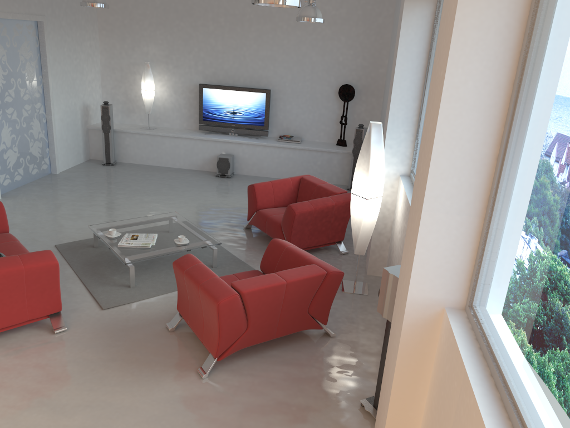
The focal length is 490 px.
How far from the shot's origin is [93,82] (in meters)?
9.46

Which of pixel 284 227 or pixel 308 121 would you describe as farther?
pixel 308 121

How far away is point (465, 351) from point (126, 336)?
295 cm

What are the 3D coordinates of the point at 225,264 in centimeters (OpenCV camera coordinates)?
(-68, 58, 562)

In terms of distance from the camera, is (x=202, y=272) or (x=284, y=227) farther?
(x=284, y=227)

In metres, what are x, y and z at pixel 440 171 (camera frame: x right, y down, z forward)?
(0.75, -0.20, 2.38)

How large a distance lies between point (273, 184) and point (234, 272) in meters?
1.52

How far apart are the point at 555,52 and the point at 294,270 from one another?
2.54 m

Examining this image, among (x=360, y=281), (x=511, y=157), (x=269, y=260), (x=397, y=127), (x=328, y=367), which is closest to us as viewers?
(x=511, y=157)

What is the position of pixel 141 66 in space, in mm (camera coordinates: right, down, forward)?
(-2773, -2848, 9550)

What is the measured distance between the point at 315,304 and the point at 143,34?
730cm

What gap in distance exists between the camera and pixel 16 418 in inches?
128

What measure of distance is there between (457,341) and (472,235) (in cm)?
53

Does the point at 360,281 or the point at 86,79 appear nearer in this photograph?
the point at 360,281

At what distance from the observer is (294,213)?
5.62 m

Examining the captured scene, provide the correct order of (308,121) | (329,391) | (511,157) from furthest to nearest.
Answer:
1. (308,121)
2. (329,391)
3. (511,157)

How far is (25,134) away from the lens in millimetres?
7772

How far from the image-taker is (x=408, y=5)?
15.4ft

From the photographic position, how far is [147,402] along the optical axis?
11.4 feet

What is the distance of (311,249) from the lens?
6.21 m

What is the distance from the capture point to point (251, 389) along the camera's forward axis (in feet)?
12.1

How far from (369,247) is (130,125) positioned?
6.09 meters

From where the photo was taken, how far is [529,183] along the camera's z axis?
77.5 inches
